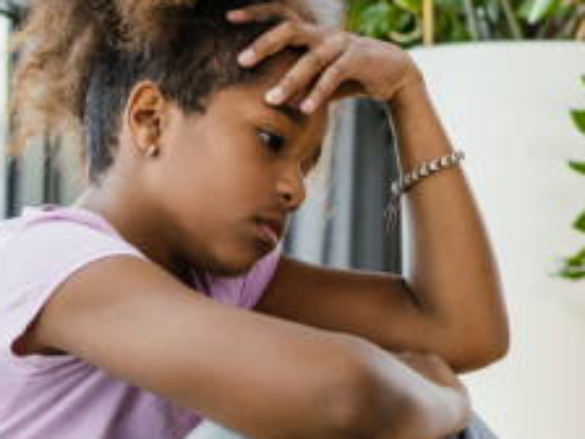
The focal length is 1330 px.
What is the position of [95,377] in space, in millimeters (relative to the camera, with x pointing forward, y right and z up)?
(828, -123, -99)

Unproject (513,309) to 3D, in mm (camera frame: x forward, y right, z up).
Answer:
(1751, 272, -115)

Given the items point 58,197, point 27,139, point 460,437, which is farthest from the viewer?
point 58,197

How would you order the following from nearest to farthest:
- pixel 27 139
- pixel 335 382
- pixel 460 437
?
pixel 335 382, pixel 460 437, pixel 27 139

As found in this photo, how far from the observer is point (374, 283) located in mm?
1128

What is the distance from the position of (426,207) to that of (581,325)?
703 millimetres

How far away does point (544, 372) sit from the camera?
1.74 m

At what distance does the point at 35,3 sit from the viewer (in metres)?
1.04

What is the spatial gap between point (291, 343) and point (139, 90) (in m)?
0.27

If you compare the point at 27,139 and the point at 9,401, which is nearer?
the point at 9,401

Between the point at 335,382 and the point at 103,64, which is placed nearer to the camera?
the point at 335,382

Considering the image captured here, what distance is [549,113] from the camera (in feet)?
5.62

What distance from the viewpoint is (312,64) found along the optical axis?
3.00 ft

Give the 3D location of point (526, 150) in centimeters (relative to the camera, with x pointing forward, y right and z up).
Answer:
(172, 28, 8)

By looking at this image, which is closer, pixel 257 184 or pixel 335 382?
pixel 335 382

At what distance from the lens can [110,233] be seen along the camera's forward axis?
0.80 metres

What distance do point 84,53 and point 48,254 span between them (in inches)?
10.0

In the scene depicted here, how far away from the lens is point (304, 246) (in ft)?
6.86

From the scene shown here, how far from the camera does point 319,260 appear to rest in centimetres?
208

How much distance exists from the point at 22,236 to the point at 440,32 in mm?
1169

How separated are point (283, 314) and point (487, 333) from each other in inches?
6.4

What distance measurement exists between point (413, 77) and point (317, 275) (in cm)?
18

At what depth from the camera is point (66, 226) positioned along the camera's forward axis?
78 cm
